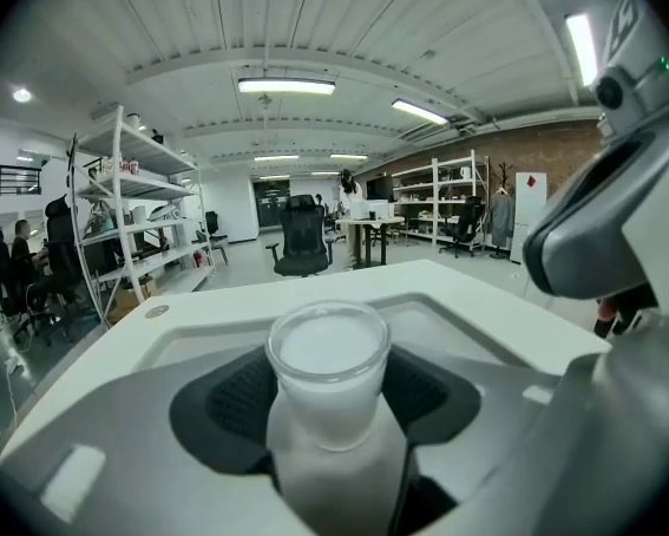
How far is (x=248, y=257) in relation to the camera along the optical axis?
2784 mm

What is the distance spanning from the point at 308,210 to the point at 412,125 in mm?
2749

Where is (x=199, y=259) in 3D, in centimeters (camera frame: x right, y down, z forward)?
(-176.0, -9.9, 200.4)

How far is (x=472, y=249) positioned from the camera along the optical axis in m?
2.151

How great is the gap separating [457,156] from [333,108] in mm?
2183

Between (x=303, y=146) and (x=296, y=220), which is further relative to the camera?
(x=303, y=146)

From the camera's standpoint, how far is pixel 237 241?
416.8 cm

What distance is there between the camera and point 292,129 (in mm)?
2225

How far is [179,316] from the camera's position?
7.56 inches

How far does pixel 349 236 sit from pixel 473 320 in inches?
77.48

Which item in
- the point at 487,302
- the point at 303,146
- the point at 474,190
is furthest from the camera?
the point at 303,146

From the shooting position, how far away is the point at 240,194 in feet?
12.665

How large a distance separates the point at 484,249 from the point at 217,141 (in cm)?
476.3

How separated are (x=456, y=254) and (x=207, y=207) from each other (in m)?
5.159

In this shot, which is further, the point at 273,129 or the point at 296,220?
the point at 273,129

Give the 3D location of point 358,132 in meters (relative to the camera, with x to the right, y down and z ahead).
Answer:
(0.399, -2.246, 2.496)

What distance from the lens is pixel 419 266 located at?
1.093ft

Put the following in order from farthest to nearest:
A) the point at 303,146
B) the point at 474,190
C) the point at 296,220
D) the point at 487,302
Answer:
the point at 303,146 → the point at 474,190 → the point at 296,220 → the point at 487,302

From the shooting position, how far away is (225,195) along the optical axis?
12.318 ft

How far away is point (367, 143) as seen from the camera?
3291 mm

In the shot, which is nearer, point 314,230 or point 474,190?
point 314,230

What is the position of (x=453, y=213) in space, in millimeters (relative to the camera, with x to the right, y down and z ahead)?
(2066, -931, 2665)

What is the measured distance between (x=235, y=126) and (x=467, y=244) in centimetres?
397.0
